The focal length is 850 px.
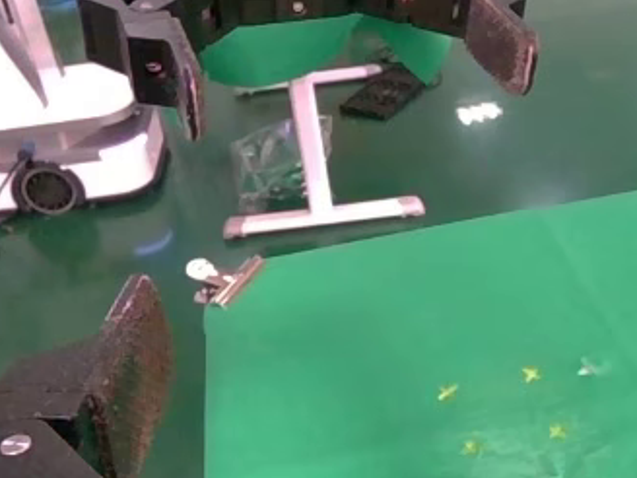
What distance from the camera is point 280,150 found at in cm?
97.5

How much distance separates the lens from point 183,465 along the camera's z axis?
1.935 ft

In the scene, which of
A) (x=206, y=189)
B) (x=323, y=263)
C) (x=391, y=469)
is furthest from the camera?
(x=206, y=189)

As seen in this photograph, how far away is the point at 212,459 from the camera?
0.589 m

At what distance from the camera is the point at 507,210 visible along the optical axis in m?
0.832

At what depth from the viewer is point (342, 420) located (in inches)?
24.04

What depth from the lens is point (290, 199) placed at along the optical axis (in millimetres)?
891

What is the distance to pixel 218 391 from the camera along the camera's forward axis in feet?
2.125

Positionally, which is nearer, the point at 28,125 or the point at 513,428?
the point at 513,428

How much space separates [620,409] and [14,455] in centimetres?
56.0

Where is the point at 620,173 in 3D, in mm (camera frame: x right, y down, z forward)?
(319, -69, 871)

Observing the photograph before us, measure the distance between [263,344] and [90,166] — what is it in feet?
1.275

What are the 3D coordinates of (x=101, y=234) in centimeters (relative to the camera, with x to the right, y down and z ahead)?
(-22.1, -0.5, 89.4)

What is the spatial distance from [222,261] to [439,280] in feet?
0.692

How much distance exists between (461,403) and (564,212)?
11.25 inches

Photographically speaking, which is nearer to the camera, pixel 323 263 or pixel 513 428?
pixel 513 428

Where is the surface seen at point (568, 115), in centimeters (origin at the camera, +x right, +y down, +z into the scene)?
(30.0, -14.8, 99.6)

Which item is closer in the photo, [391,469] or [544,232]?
[391,469]

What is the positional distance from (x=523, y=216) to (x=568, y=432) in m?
0.287

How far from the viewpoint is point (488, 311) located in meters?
0.700

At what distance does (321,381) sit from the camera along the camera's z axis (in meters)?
0.648

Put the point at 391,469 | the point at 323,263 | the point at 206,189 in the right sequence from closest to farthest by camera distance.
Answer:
the point at 391,469, the point at 323,263, the point at 206,189

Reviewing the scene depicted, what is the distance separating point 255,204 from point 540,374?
1.233 feet
